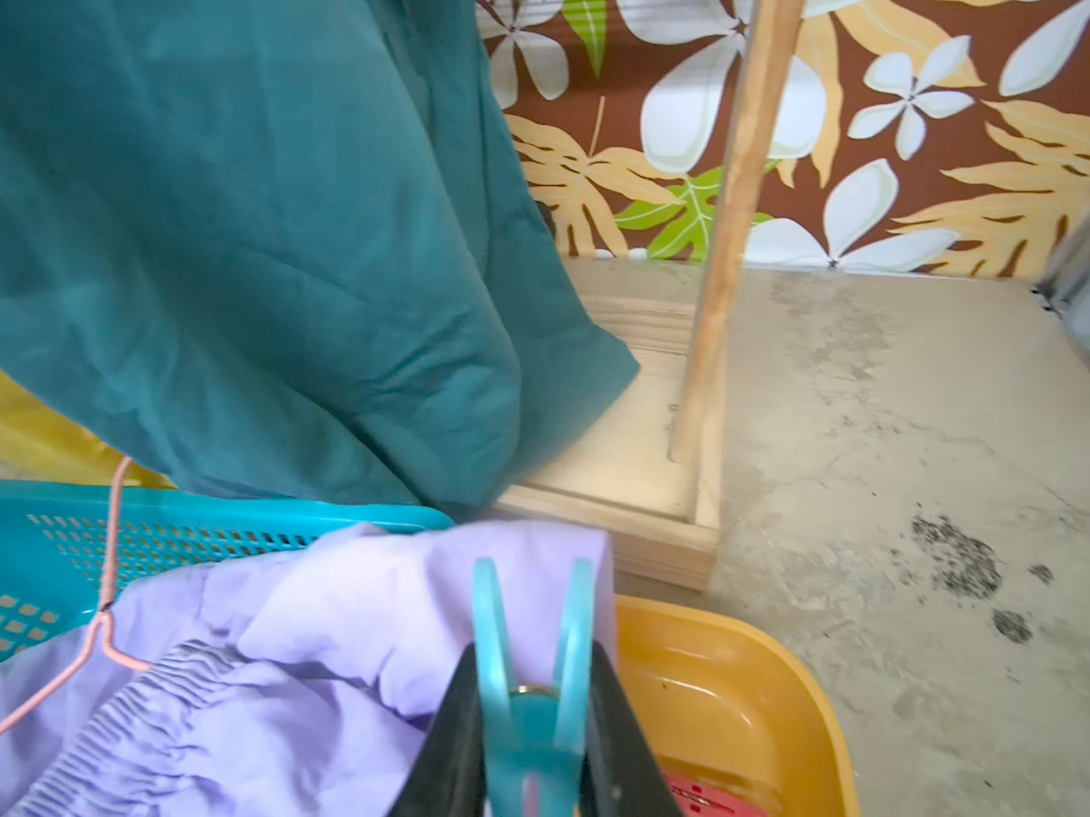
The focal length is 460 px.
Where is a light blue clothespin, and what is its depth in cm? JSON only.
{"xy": [533, 753], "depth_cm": 7.4}
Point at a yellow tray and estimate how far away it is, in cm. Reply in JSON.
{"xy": [729, 702], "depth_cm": 26.3}
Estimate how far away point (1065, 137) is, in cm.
43.3
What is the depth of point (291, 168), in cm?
12.8
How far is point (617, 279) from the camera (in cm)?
56.7
